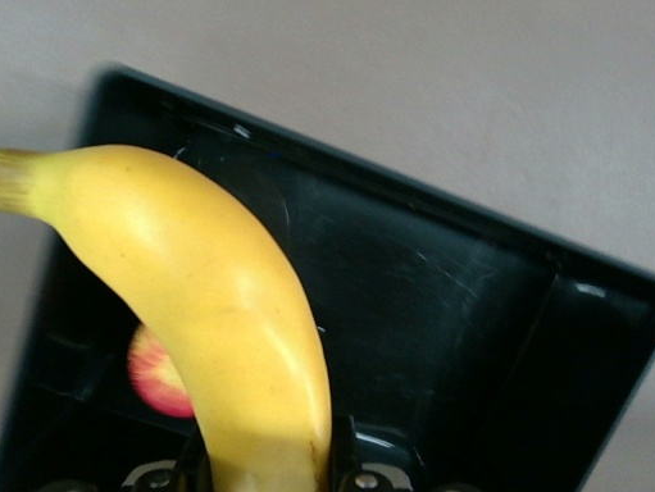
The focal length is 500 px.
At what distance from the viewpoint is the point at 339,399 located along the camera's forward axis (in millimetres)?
367

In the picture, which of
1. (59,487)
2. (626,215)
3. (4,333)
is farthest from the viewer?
(626,215)

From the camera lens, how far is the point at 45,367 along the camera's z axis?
0.901ft

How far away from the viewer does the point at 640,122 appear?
0.355 metres

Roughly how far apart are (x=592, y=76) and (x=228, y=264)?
0.327m

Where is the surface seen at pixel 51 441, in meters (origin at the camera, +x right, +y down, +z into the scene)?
(-0.175, 0.124, 0.300)

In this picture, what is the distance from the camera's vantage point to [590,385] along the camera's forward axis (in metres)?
0.314

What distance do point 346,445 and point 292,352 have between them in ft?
0.115

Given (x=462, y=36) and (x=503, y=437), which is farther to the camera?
(x=503, y=437)

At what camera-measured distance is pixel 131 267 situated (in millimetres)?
118

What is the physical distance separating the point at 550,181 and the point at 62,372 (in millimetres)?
351

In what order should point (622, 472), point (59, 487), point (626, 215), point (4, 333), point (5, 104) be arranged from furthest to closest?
point (622, 472) > point (626, 215) > point (4, 333) > point (5, 104) > point (59, 487)

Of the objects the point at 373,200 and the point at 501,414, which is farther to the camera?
the point at 501,414

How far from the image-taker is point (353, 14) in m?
0.326

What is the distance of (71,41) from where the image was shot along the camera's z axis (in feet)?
1.026

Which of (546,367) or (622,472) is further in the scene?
(622,472)

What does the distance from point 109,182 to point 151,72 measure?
23.2 centimetres

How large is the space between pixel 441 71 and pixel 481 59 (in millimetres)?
27

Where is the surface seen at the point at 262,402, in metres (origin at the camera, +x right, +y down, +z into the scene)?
(-0.016, 0.040, 0.122)

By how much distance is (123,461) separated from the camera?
31.9cm

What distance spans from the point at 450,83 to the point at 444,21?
1.54 inches

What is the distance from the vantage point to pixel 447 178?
1.146 ft

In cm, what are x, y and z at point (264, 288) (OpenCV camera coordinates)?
(-1.5, 1.1, 12.1)
